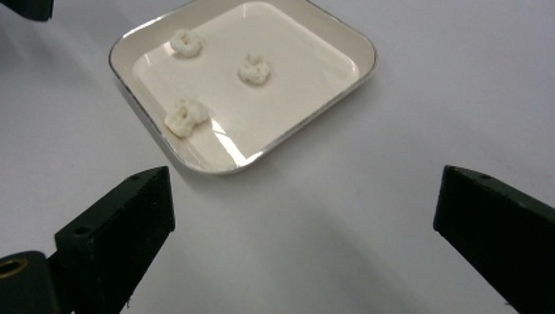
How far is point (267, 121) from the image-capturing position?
18.4 cm

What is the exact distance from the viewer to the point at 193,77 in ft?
0.683

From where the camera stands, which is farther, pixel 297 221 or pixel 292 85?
pixel 292 85

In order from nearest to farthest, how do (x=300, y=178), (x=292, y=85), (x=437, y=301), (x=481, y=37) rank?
(x=437, y=301)
(x=300, y=178)
(x=292, y=85)
(x=481, y=37)

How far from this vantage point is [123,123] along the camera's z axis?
0.630ft

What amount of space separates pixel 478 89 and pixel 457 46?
44 mm

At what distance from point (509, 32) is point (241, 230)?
0.254m

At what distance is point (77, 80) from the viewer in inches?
8.49

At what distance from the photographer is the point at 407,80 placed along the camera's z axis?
20.1 cm

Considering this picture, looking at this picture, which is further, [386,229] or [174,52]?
[174,52]

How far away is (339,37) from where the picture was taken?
0.689 ft

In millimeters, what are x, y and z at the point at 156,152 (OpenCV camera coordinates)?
(-76, -3, 179)

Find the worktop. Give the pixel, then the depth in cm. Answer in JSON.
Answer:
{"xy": [327, 216], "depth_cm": 15.3}

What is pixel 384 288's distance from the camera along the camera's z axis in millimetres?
134

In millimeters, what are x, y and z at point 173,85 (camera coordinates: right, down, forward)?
(-75, -51, 205)

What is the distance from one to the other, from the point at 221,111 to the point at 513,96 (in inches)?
7.74

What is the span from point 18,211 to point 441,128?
0.846 ft

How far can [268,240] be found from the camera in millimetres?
148
